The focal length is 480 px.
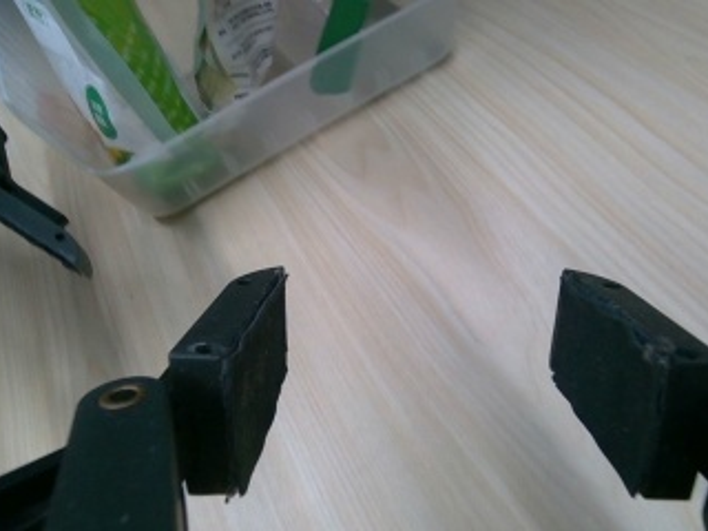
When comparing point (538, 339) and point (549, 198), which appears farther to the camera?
point (549, 198)

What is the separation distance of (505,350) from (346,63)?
0.546 ft

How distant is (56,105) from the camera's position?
10.25 inches

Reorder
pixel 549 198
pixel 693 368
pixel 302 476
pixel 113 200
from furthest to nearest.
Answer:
pixel 113 200, pixel 549 198, pixel 302 476, pixel 693 368

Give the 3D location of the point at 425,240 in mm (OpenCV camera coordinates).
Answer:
(35, -12, 235)

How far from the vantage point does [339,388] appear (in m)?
0.207

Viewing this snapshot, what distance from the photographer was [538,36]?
0.949ft

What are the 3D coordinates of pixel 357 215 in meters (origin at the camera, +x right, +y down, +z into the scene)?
(0.002, -0.026, 0.252)

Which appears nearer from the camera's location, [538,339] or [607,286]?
[607,286]

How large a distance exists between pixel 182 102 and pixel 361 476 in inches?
7.55

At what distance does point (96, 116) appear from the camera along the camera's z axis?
0.237 meters

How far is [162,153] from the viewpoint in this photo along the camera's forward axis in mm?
237

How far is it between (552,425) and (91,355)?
21.9 cm

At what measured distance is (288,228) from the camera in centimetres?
25.8

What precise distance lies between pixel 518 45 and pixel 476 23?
37 millimetres

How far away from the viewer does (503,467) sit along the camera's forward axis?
0.577 feet

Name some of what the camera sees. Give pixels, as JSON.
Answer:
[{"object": "clear tub", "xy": [271, 113]}]

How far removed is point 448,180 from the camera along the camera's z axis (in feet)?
0.819
